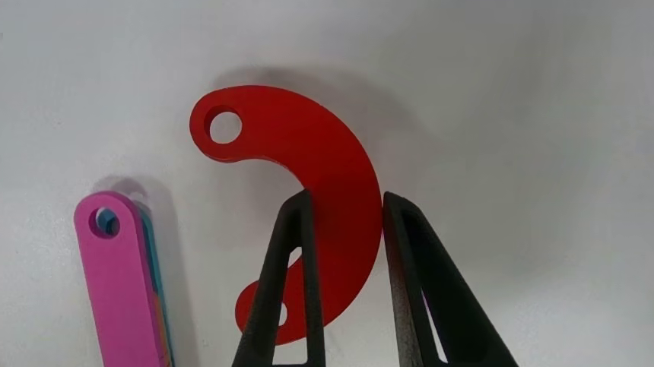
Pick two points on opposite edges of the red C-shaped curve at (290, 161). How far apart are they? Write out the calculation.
Real span ≈ 6.2 cm
Edges: (237, 86), (369, 272)
Span in the image = √((369 - 237)² + (272 - 86)²) = 228 px
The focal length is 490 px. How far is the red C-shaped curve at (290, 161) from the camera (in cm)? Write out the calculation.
Distance from the camera = focal length × real span / span in the image = 490 × 6.2 / 228 = 13.3 cm
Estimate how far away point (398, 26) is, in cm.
13.3
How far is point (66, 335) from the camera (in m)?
0.172
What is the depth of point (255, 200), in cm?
15.1
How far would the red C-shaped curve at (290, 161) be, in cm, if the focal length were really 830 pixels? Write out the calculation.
Distance from the camera = focal length × real span / span in the image = 830 × 6.2 / 228 = 22.6 cm
